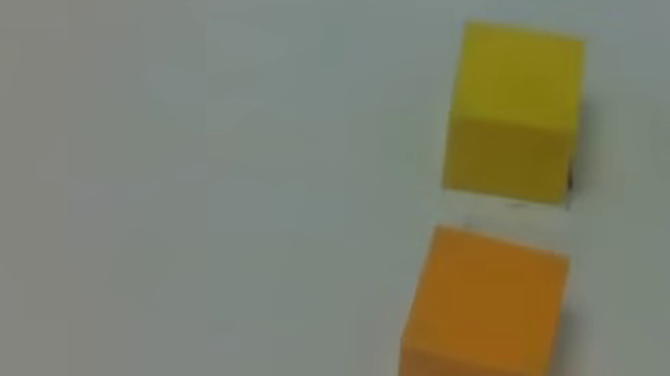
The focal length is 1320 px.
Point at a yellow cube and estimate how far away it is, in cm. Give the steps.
Position in the image: (512, 109)
Edge pixels: (503, 197), (529, 29)
Size in pixels = sqrt((529 - 503)^2 + (197 - 29)^2) = 170 px
Physical size ≈ 5.5 cm
Distance from the camera = focal length * physical size / size in pixels = 1320 * 5.5 / 170 = 42.7 cm
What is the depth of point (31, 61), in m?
0.451
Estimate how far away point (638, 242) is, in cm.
43.2
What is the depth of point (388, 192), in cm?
43.3
